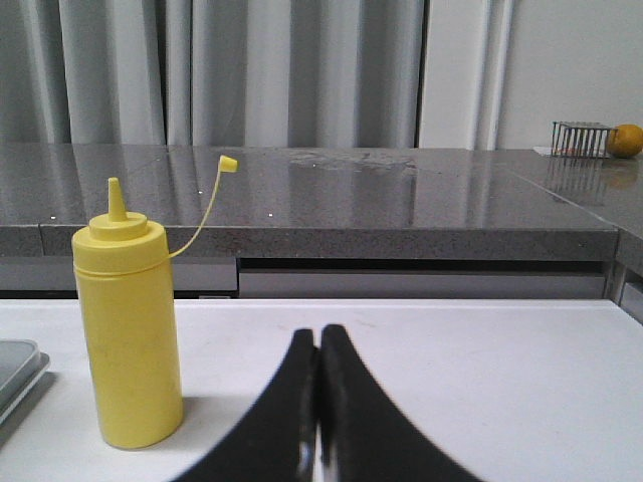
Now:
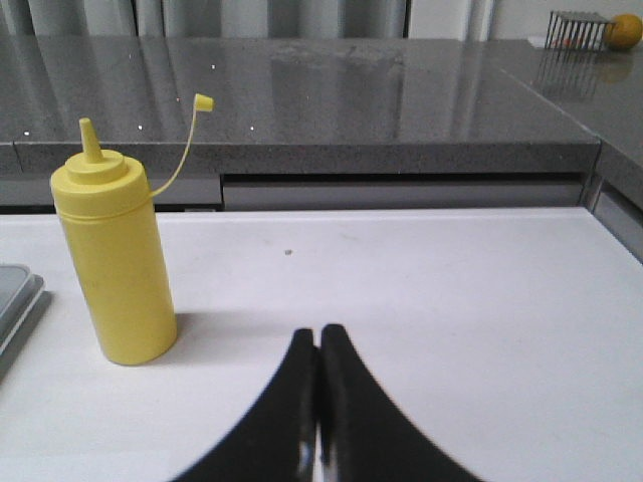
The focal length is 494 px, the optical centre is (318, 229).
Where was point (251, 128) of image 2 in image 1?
[270, 214]
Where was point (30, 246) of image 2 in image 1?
[40, 328]
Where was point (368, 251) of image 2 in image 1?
[386, 337]
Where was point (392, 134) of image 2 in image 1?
[407, 221]
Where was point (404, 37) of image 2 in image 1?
[415, 147]
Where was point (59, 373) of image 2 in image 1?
[53, 454]
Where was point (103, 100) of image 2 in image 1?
[129, 193]
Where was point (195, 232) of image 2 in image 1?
[208, 316]
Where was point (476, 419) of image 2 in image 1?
out of view
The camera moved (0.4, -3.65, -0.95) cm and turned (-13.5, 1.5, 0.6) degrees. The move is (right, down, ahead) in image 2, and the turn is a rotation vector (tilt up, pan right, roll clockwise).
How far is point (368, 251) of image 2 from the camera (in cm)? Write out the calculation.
Match in image 1: (386, 337)
Lens distortion: small
Without the rotation = (386, 337) rotated by (13.5, -1.5, -0.6) degrees = (372, 218)
Disparity in y = 218 - 251 = -33 px
Pixels from centre = 218 - 229 = -11 px
Depth = (focal length * move down - pixels from centre * move ahead) / disparity = (494 * (-3.65) - (-11) * (-0.95)) / (-33) = (-1803.1 - 10.45) / (-33) = -1813.55 / (-33) = 55.0 cm
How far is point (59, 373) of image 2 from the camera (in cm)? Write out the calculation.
Match in image 1: (53, 454)
Lens distortion: small
Without the rotation = (53, 454) rotated by (13.5, -1.5, -0.6) degrees = (58, 330)
Disparity in y = 330 - 373 = -43 px
Pixels from centre = 330 - 229 = 101 px
Depth = (focal length * move down - pixels from centre * move ahead) / disparity = (494 * (-3.65) - 101 * (-0.95)) / (-43) = (-1803.1 - (-95.95)) / (-43) = -1707.15 / (-43) = 39.7 cm
